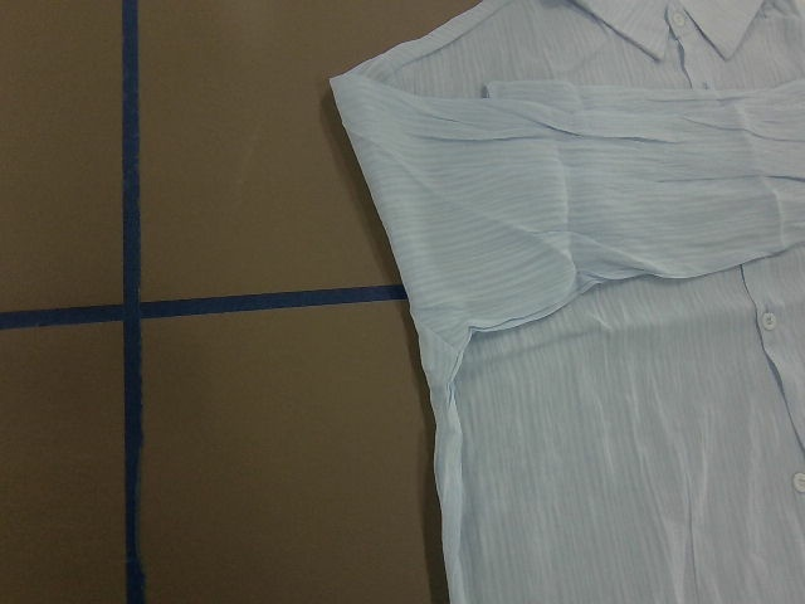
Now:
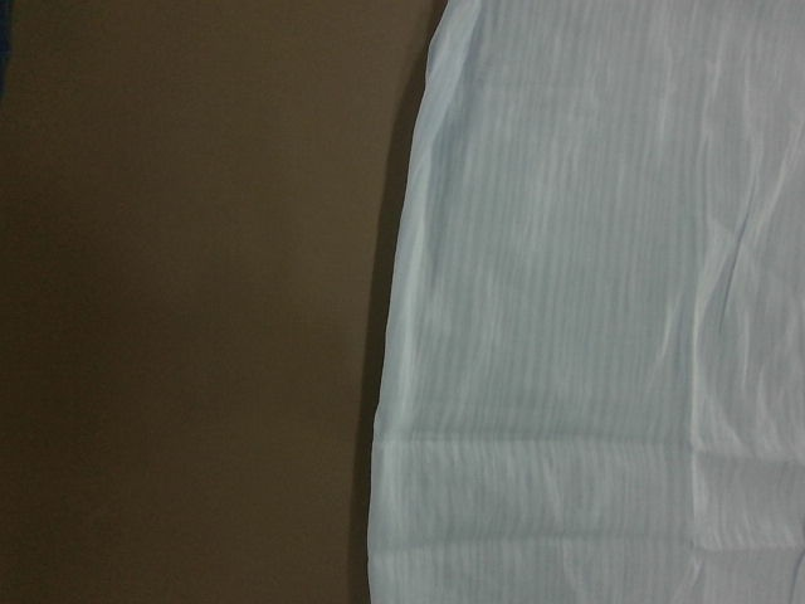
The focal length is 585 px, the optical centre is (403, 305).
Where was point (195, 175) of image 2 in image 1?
out of view
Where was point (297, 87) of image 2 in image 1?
[349, 527]
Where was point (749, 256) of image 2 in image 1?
[701, 535]
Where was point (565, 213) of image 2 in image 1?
[561, 553]
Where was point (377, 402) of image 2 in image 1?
out of view
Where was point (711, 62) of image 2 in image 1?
[629, 396]
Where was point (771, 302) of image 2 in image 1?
[728, 566]
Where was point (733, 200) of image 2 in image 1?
[677, 497]
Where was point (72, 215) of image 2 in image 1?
out of view
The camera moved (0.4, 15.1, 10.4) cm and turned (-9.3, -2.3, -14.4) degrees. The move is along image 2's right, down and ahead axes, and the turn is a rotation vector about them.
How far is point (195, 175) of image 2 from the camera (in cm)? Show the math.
Same point in image 1: out of view, so can't triangulate
Depth ≈ 23.3 cm
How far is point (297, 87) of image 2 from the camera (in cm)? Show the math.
Same point in image 1: (349, 527)
Lens distortion: small
Without the rotation = (349, 527) rotated by (9.3, 2.3, 14.4) degrees = (335, 408)
Shift in y = 408 - 87 = 321 px
Pixels from centre = 408 - 305 = 103 px
Depth = (focal length × move down - pixels from centre × move ahead) / shift = (585 × 15.1 - 103 × 10.4) / 321 = (8833.5 - 1071.2) / 321 = 7762.3 / 321 = 24.2 cm
